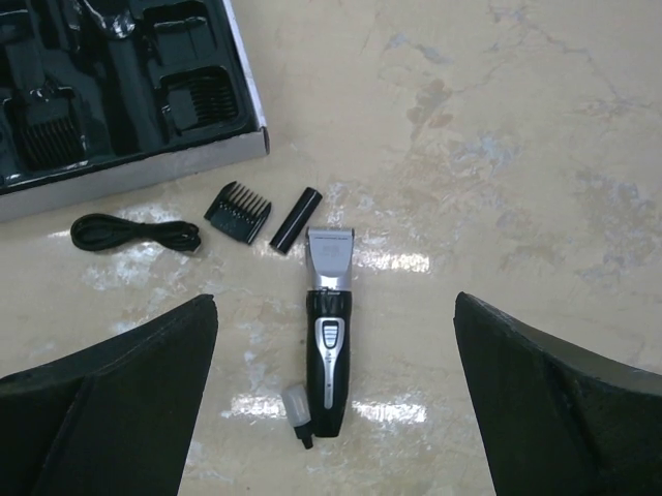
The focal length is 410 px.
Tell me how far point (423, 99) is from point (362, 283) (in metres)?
0.201

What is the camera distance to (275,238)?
1.219 ft

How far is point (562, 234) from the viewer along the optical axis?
0.419 m

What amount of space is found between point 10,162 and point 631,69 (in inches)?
24.35

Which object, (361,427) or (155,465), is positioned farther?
(361,427)

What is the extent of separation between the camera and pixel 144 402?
3.65 inches

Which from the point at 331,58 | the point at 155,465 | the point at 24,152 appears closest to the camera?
the point at 155,465

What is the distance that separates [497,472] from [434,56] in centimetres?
41.9

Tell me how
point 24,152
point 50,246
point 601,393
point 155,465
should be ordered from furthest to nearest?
point 50,246, point 24,152, point 155,465, point 601,393

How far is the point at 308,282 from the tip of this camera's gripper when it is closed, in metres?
0.223

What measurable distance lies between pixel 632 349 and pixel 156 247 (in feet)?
1.580

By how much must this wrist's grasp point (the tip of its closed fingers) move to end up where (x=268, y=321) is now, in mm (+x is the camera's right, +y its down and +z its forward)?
(-64, 44, 225)

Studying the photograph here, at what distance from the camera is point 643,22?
18.29 inches

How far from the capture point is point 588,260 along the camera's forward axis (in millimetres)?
419

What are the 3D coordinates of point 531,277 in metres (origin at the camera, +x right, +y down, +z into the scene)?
(0.194, 0.023, 0.409)

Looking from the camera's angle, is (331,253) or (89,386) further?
(331,253)

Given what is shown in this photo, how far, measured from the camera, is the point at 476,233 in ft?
1.338

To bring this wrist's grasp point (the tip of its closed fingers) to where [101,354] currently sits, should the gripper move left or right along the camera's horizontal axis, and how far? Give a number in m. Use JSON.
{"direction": "left", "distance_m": 0.051}

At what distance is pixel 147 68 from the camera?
34.2cm

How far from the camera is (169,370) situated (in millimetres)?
106

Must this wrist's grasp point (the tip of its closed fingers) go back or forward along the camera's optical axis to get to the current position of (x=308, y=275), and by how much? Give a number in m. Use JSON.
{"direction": "forward", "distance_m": 0.222}

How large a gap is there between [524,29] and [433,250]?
10.75 inches

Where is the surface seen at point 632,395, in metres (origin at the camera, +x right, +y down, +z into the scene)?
(0.043, 0.021, 0.059)

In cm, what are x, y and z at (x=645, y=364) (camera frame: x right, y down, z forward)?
(31.5, 11.3, 41.3)

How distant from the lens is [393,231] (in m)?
0.398

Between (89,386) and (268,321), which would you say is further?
(268,321)

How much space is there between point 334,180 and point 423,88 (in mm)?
138
